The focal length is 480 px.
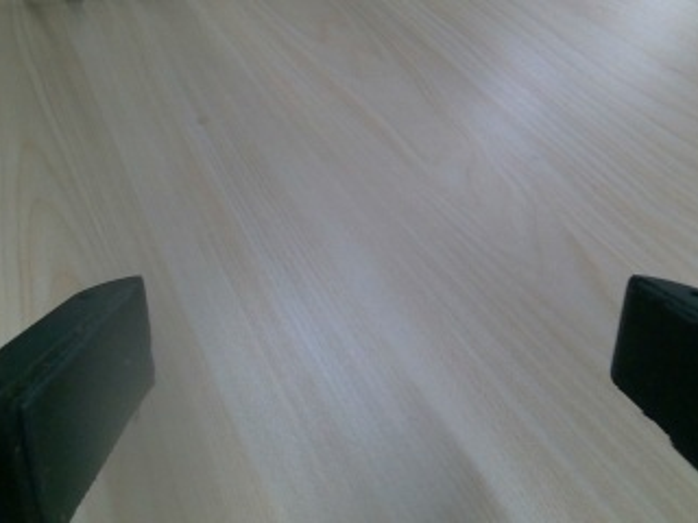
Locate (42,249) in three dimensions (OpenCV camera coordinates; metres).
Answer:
(-0.121, -0.005, 0.183)

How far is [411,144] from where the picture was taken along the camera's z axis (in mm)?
227

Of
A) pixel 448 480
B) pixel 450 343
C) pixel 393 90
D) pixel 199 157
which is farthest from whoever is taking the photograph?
pixel 393 90

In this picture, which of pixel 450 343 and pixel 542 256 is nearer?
pixel 450 343

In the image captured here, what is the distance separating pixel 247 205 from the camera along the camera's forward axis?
0.660ft

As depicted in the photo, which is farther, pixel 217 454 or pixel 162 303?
pixel 162 303

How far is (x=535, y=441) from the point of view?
0.149 metres

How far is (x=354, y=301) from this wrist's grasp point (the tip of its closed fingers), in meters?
0.064

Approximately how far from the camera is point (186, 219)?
0.196m

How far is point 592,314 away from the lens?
0.177 meters

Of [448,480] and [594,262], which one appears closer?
[448,480]

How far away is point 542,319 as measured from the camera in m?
0.175

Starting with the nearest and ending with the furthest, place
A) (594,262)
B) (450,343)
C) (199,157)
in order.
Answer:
(450,343) → (594,262) → (199,157)

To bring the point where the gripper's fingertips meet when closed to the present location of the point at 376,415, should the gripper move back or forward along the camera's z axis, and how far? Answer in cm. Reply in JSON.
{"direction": "forward", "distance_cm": 3.9}

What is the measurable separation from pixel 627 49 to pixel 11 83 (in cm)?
34.7

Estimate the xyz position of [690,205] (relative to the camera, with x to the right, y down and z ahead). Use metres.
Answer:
(0.150, -0.024, 0.211)

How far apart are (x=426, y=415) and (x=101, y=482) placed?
10.0 centimetres

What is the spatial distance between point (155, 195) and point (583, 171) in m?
0.193

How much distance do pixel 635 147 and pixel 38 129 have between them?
29.0cm

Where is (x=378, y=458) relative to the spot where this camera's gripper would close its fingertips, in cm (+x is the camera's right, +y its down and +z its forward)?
(0.3, 5.4, 3.1)

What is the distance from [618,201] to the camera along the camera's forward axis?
0.693ft

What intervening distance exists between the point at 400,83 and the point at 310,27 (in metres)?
0.076

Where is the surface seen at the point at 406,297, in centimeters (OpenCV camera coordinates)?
(2.1, 1.3, 17.8)

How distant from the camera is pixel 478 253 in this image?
19.1cm

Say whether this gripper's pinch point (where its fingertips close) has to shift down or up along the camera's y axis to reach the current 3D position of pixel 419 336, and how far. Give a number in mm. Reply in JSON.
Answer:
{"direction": "down", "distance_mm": 20}

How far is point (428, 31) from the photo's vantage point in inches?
11.31
